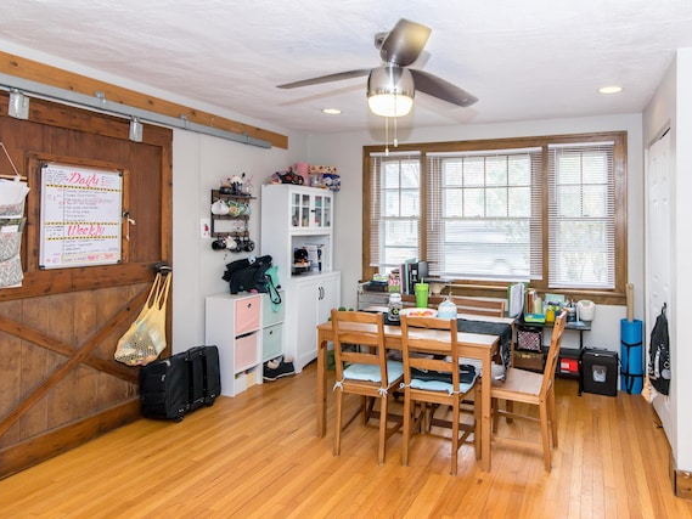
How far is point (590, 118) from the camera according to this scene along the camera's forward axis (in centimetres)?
491

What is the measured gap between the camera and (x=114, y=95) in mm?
3729

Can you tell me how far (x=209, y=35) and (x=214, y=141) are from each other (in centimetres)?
178

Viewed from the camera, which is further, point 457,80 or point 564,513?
point 457,80

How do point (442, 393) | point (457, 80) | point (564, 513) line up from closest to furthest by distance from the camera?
point (564, 513) < point (442, 393) < point (457, 80)

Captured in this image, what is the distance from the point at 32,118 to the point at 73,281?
104 cm

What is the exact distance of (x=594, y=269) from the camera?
5.00m

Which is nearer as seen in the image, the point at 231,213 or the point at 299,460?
the point at 299,460

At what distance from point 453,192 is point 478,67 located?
2.21 meters

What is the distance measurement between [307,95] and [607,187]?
2968 mm

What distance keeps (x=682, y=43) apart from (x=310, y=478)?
10.7 ft

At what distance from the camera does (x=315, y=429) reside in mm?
3795

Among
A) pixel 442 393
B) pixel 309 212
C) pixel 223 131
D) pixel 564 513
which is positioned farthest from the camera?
pixel 309 212

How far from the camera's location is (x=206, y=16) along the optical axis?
266 centimetres

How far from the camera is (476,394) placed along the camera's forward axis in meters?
3.35

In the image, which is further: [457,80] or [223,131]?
[223,131]

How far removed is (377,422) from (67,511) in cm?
206

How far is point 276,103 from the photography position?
4534 mm

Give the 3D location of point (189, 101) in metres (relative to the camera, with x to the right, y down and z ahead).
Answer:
(-1.30, -1.31, 4.36)

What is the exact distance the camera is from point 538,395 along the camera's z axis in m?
3.13

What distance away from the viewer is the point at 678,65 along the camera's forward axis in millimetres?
2920

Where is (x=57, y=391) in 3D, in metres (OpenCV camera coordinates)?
(-1.87, 0.86, 3.43)

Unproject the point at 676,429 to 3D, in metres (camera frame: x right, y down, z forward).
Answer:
(1.90, 0.98, 2.94)
